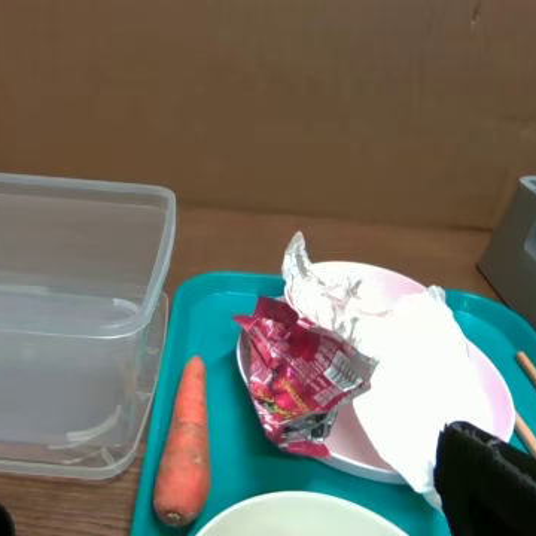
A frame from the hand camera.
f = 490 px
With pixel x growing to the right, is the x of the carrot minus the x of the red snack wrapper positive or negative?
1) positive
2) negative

2)

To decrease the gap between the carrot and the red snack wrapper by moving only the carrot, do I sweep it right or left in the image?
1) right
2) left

1)

